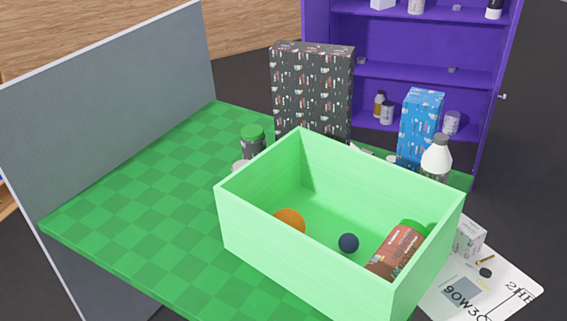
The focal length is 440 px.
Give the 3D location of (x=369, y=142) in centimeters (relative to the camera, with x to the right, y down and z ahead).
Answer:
(44.0, -9.4, 226.1)

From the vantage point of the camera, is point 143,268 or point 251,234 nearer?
point 251,234

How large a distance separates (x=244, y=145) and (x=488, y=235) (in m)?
1.146

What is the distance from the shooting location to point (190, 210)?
1.036 meters

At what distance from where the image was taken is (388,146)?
222.5 cm

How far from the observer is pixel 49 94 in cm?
96.4

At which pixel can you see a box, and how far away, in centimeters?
(468,237), 85.2 centimeters

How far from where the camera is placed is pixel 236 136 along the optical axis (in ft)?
4.177

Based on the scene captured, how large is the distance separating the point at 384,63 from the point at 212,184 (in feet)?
4.828

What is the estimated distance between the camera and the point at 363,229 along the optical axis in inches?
37.63

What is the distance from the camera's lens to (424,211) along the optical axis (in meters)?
0.859

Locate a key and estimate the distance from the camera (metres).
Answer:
[481,271], 0.853 metres

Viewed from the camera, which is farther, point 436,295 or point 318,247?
point 436,295

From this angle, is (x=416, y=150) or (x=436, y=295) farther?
(x=416, y=150)

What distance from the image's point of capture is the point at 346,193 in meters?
0.985

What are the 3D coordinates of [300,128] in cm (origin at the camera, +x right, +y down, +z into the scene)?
(3.8, -7.0, 97.8)

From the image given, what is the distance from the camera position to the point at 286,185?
102.5cm

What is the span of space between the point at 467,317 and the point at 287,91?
59.4cm

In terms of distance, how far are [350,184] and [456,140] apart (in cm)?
147.1

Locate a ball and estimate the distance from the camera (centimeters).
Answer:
(348,243), 87.7 centimeters
